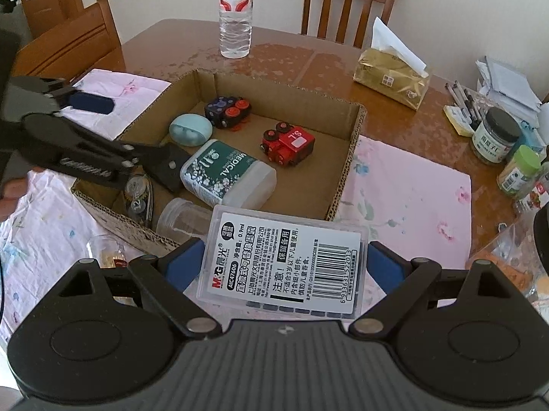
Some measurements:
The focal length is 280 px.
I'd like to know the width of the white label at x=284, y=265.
40 millimeters.
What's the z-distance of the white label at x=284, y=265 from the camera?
128 millimeters.
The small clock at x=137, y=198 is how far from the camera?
288 millimeters.
